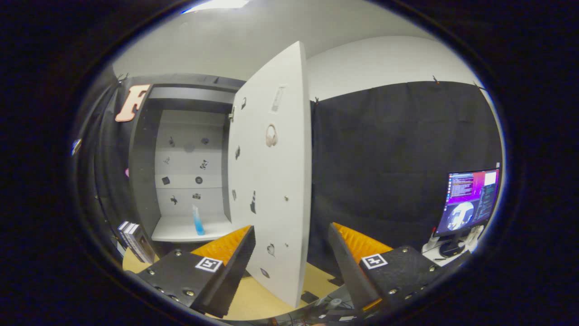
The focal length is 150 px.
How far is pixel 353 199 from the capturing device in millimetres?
1036

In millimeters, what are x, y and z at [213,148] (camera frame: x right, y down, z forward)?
(-415, -120, 689)

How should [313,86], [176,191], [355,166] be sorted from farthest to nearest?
[313,86], [355,166], [176,191]

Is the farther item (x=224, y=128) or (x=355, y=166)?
(x=355, y=166)

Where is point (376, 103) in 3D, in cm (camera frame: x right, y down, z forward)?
(63.0, -57.2, 89.2)

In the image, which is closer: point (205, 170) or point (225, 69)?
point (205, 170)

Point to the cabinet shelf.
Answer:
(171,231)

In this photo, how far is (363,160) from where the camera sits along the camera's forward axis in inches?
38.93

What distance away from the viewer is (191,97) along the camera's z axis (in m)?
0.390

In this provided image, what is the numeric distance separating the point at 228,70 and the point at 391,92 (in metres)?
1.627

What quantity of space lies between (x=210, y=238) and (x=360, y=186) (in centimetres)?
99.0

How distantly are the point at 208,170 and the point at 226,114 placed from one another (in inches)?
13.73

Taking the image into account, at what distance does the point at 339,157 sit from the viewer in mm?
1171

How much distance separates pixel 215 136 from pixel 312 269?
0.957 meters

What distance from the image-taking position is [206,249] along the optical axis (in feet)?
0.286

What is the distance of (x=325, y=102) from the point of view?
1.302m

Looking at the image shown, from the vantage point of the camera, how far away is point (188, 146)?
605mm

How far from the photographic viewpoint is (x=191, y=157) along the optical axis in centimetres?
61.5
